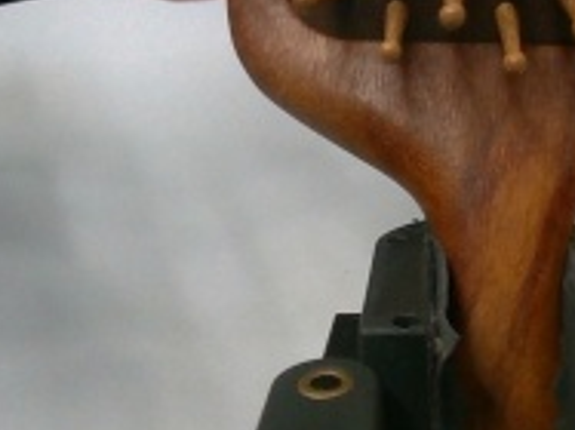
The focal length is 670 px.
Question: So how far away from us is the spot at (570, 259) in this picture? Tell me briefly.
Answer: 7.7 centimetres.

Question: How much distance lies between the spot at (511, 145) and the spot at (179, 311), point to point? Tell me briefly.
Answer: Just about 20.7 centimetres.

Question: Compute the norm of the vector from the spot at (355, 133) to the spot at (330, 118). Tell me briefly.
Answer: Around 0.4 centimetres.

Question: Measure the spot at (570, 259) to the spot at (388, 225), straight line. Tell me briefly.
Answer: About 21.1 centimetres apart.

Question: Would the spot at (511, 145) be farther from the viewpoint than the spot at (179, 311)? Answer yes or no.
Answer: no

